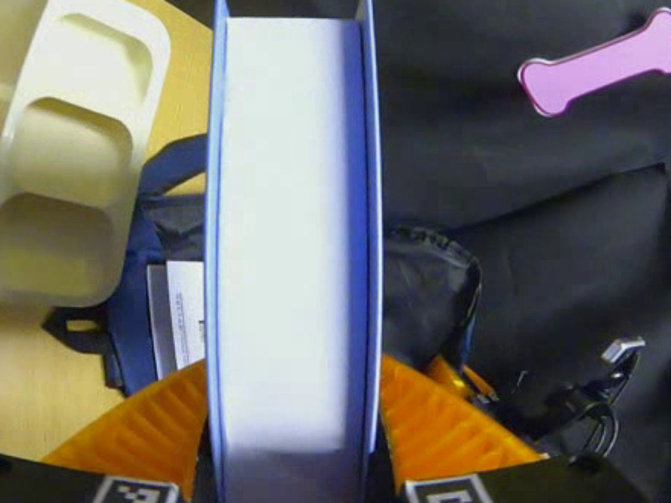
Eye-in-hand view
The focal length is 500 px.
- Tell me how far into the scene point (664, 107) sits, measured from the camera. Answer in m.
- About 0.675 metres.
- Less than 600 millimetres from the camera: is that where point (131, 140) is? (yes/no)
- yes
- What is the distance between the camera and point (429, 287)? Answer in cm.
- Around 50.4 centimetres.
